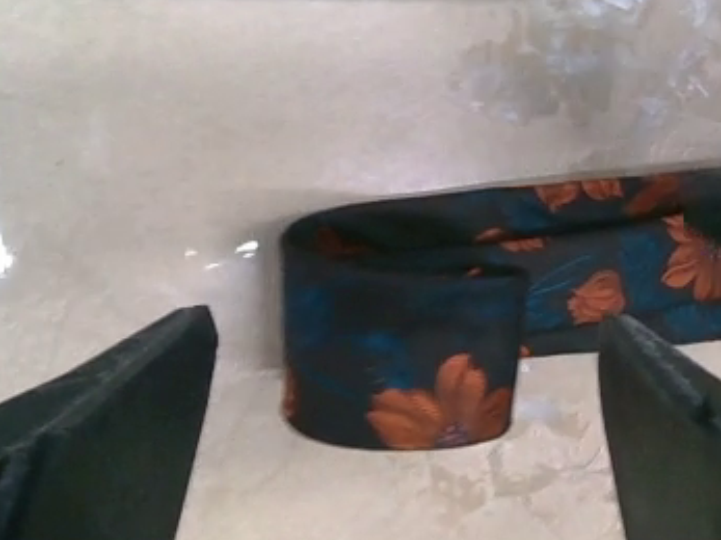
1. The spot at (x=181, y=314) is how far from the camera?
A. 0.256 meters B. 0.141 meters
B. 0.141 meters
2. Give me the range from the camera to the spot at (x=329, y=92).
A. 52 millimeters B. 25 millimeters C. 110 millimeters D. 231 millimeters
D. 231 millimeters
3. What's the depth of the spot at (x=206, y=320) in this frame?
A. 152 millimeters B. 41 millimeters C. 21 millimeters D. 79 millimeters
A. 152 millimeters
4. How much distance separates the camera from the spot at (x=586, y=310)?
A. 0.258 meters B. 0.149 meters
A. 0.258 meters
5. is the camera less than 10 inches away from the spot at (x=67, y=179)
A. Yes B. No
A. Yes
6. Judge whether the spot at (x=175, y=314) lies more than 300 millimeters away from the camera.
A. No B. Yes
A. No
